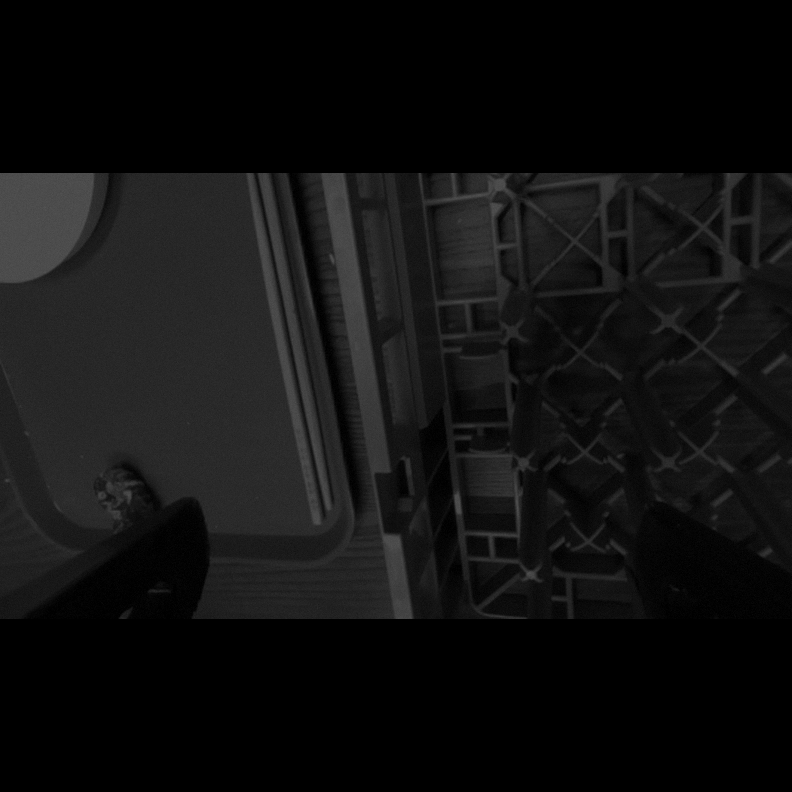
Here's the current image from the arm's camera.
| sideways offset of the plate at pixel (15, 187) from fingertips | left 10.7 inches |
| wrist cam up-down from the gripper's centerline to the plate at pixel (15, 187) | up 1.5 inches |
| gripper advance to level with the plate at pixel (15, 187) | 10.3 inches |
